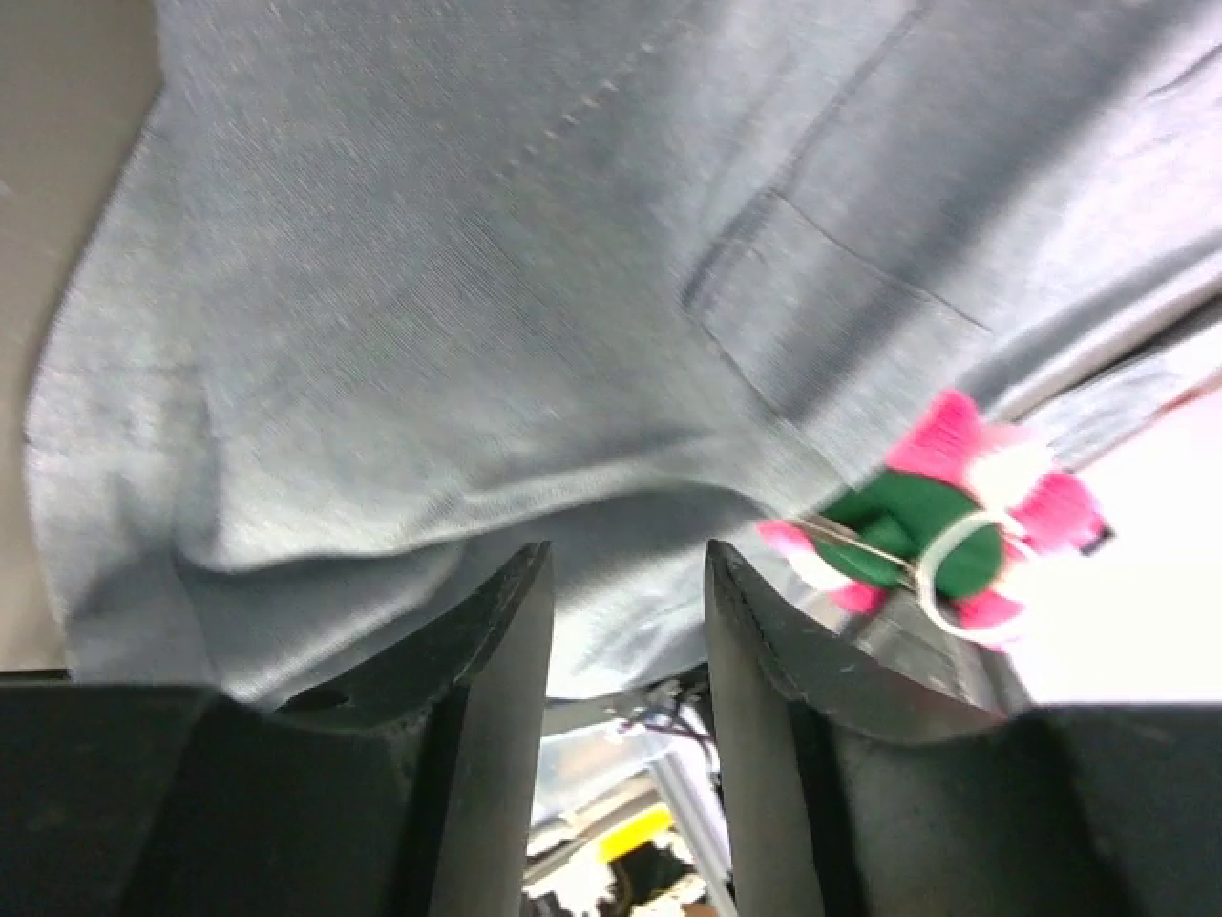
Toward which side of the frame must the grey garment located at <447, 285> be moved to get to the pocket? Say left or right.
right
So the gripper opens to 5 cm. Is the pocket too wide for it?
no
